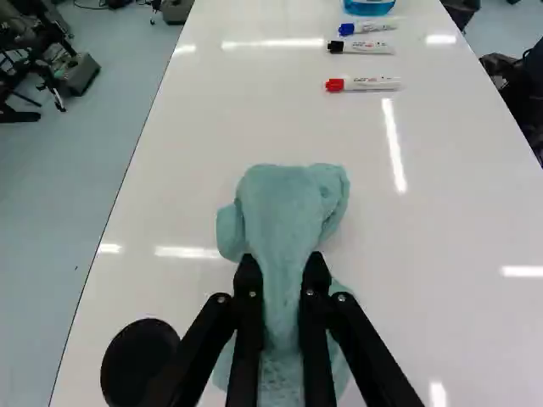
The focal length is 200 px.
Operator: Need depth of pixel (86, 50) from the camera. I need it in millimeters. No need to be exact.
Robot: 1906 millimeters
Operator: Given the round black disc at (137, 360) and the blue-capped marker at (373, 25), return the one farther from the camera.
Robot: the blue-capped marker
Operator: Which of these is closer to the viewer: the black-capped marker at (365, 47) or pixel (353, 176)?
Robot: pixel (353, 176)
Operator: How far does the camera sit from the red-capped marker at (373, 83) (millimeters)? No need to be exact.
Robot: 331 millimeters
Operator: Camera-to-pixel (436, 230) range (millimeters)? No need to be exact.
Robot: 242 millimeters
